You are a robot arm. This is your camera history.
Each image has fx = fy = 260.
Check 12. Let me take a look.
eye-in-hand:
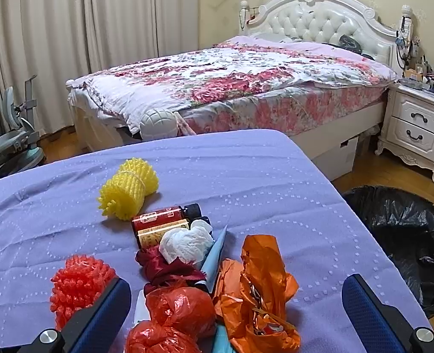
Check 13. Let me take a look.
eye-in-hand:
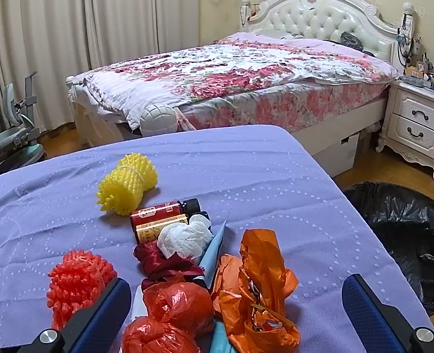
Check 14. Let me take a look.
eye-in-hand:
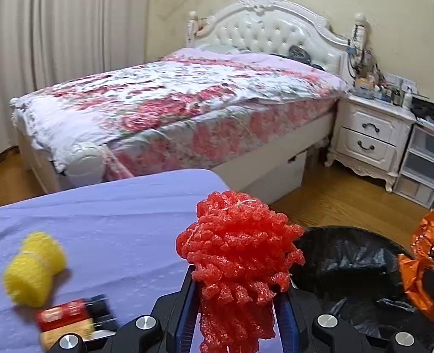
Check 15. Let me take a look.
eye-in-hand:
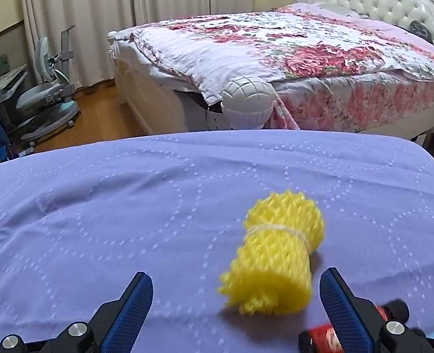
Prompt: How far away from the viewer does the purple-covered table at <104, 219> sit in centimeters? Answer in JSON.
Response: {"answer_cm": 21.3}

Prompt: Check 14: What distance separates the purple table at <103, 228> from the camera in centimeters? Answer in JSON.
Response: {"answer_cm": 29.3}

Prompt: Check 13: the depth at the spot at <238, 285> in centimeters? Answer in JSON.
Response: {"answer_cm": 18.1}

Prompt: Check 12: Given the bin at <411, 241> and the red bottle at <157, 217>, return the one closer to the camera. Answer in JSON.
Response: {"answer": "red bottle"}

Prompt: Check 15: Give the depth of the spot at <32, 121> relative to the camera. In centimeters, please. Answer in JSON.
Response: {"answer_cm": 182.1}

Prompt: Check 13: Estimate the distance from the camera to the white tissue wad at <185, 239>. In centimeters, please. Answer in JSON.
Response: {"answer_cm": 19.4}

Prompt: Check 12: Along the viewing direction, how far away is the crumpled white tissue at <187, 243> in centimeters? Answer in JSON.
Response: {"answer_cm": 19.7}

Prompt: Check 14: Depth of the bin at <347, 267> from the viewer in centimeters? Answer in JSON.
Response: {"answer_cm": 37.6}

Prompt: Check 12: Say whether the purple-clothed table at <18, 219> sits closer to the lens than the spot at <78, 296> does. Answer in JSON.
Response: {"answer": false}

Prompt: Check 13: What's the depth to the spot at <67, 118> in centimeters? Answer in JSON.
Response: {"answer_cm": 251.9}

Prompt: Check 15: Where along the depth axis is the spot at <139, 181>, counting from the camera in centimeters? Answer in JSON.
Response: {"answer_cm": 24.4}

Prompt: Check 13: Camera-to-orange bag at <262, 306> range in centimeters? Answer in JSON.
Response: {"answer_cm": 13.6}

